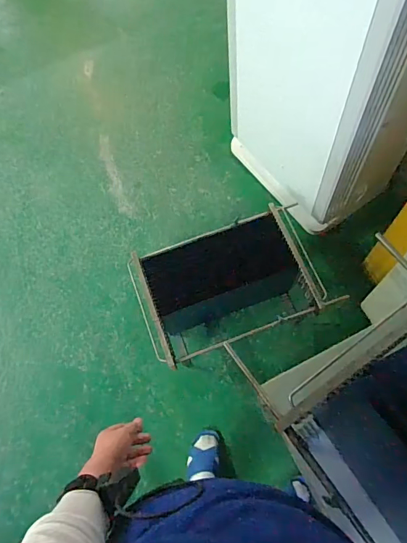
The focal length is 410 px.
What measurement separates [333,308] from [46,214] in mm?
1302

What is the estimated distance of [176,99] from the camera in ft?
6.851

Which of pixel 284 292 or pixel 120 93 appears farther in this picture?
pixel 120 93

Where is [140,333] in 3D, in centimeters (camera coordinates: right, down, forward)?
(-24.1, 23.8, 158.9)

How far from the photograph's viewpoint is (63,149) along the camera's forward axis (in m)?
1.998

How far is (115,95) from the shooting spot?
83.24 inches

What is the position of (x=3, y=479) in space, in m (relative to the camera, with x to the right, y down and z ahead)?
(-0.689, 0.717, 1.422)

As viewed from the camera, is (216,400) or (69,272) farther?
(69,272)

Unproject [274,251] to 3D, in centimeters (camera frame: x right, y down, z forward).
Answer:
(25.4, -7.2, 148.8)

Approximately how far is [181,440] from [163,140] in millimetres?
1346

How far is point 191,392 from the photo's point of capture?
1.488 meters

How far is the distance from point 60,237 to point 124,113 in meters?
0.739

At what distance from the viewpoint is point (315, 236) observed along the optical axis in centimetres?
176.4

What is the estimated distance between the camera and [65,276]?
1.726m

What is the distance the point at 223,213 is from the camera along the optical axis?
175.2cm

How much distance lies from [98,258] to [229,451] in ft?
2.996

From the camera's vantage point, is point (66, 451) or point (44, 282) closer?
point (66, 451)

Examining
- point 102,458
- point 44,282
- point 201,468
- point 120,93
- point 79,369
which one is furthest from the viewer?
point 120,93

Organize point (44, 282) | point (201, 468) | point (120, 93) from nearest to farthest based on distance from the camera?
point (201, 468), point (44, 282), point (120, 93)

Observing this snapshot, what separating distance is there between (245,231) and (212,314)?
33.7cm

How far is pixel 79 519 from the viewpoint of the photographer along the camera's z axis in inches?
18.57

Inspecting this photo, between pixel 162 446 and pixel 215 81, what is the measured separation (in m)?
1.732

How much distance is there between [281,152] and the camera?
5.215ft
